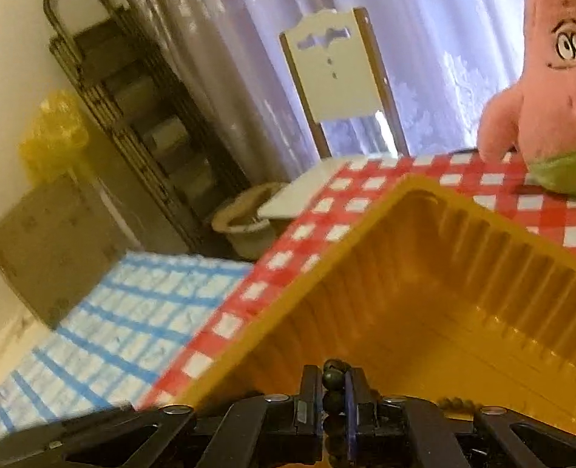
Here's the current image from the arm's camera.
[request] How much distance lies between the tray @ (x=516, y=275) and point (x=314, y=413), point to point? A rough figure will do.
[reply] 23 cm.
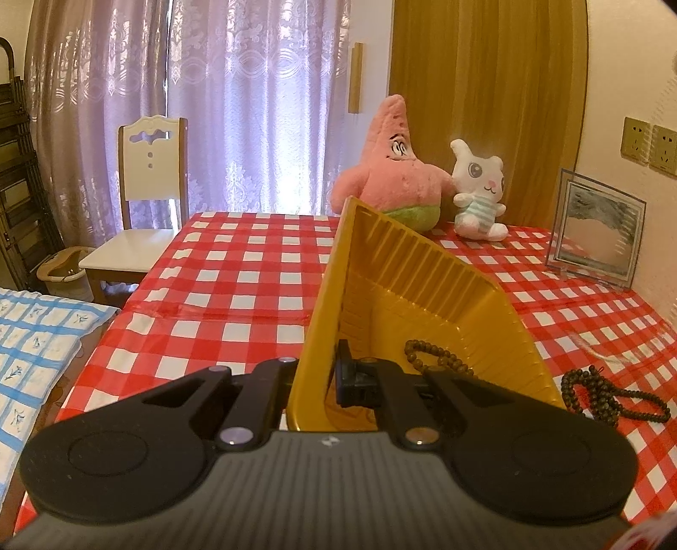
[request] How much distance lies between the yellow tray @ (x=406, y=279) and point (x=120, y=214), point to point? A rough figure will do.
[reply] 158 cm.
